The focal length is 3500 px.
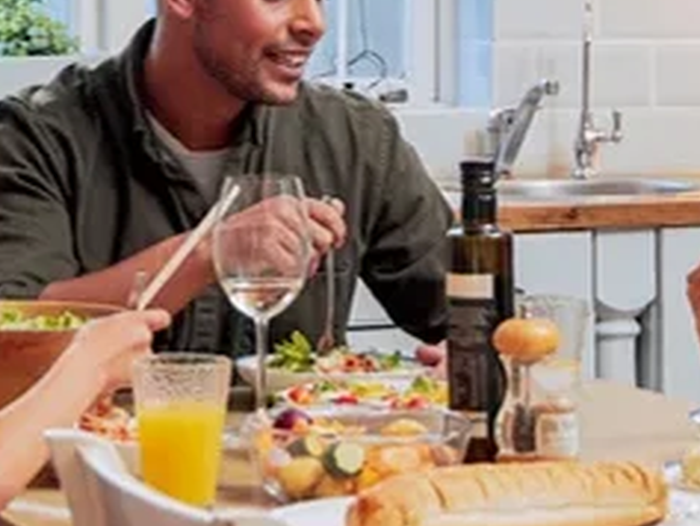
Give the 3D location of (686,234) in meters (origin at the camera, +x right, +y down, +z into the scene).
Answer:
(0.46, -0.04, 4.82)

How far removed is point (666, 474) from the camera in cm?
262

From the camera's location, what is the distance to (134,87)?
11.9 ft

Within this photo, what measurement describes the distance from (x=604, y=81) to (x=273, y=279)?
262 centimetres

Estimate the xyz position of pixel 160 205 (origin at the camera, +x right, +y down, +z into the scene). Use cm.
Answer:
(-19, -6, 359)

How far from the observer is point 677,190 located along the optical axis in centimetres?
517

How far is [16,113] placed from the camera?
3609 millimetres

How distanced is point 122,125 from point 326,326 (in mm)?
374

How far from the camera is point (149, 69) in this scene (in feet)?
11.9

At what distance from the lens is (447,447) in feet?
8.55

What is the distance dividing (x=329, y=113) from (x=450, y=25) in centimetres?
174

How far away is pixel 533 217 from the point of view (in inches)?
183

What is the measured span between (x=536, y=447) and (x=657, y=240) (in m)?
2.18

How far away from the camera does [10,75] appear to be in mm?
4993

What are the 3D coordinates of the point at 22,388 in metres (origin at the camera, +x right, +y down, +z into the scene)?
(-0.26, 0.10, 2.76)

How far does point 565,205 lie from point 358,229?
1022 mm

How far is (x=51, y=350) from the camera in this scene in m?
2.75
